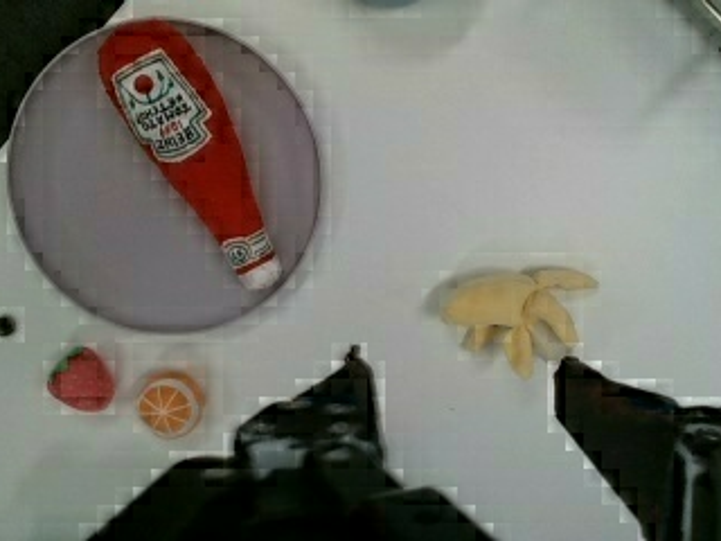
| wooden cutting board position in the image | Not in frame |
| the banana camera depth (inches) | 22.5 |
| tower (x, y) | Tower not visible |
| the surface at (715, 109) to the surface at (75, 204) straight line (inches) | 20.9 |
